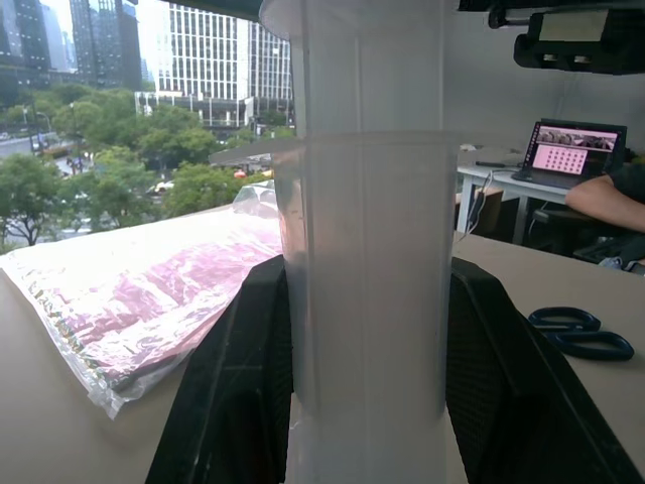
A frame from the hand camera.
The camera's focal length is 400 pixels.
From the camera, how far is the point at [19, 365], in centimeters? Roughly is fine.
30 cm
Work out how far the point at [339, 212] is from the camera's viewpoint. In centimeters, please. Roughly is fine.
7 cm
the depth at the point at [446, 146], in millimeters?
73 mm
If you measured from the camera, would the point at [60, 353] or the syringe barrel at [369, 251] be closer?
The syringe barrel at [369, 251]
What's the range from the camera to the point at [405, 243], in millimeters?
74 mm
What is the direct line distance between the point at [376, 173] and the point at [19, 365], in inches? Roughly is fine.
14 in
